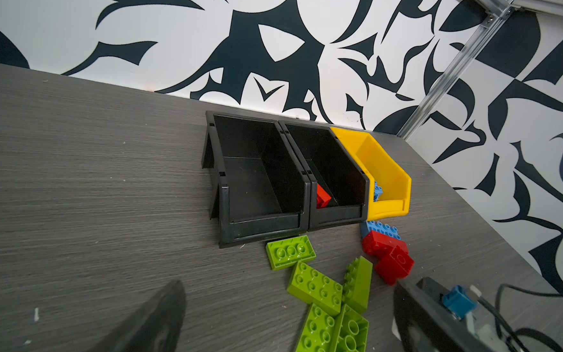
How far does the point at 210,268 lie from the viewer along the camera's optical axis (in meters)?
0.255

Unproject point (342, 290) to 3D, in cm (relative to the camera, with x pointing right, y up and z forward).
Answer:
(7.9, -13.8, 28.0)

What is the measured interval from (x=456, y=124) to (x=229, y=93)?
0.717 metres

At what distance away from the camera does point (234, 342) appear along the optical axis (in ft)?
0.709

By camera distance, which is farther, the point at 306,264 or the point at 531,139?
the point at 531,139

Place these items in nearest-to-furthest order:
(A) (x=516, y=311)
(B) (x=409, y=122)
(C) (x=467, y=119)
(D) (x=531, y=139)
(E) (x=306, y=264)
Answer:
(E) (x=306, y=264), (A) (x=516, y=311), (D) (x=531, y=139), (C) (x=467, y=119), (B) (x=409, y=122)

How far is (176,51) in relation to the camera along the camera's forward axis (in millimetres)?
455

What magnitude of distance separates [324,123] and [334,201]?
354 mm

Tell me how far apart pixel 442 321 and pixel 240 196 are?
29.5cm

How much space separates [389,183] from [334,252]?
0.667ft

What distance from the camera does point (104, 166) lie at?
0.297m

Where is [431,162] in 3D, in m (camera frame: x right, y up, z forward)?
(0.529, 0.044, 0.747)

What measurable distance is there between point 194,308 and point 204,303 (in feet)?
0.034

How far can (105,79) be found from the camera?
0.445 m

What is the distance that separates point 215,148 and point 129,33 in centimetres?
33.7

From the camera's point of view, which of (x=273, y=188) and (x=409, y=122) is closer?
(x=273, y=188)

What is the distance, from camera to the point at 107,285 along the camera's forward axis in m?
0.212

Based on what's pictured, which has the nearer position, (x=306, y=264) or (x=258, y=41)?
(x=306, y=264)

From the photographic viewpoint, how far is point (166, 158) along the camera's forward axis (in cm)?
34.5

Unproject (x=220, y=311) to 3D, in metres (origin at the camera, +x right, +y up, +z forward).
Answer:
(-0.064, -0.132, 0.230)

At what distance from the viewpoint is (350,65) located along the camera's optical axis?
59.1 centimetres

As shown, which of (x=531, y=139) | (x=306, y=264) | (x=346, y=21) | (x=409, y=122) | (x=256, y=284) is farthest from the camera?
(x=409, y=122)

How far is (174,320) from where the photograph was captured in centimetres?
9.0
